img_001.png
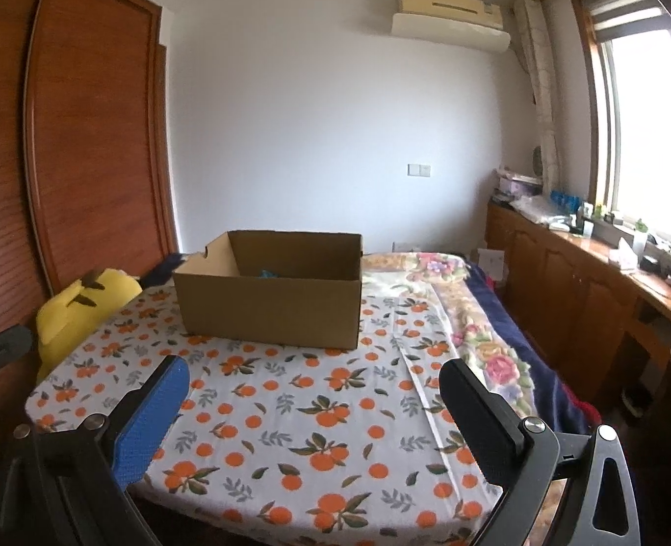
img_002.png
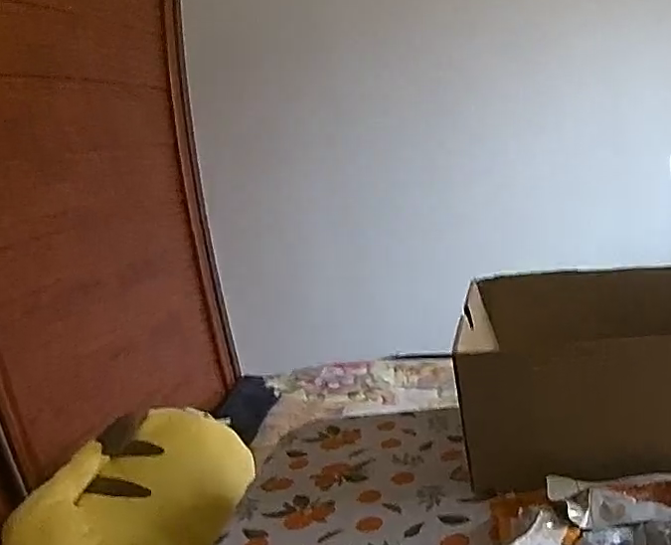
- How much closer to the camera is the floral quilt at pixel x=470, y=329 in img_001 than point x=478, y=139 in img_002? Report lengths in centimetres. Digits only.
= 121
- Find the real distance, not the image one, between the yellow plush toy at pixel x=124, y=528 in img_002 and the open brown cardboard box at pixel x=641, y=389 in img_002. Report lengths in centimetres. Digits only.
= 56
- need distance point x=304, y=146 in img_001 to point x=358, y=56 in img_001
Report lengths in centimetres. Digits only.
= 80
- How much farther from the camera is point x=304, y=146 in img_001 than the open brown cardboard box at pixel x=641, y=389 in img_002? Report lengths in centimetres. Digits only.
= 165
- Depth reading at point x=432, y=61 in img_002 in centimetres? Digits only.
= 213
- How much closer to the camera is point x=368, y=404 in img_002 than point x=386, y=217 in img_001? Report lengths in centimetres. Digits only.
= 92
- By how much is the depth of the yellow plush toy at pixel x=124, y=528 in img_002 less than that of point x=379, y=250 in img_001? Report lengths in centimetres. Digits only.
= 172
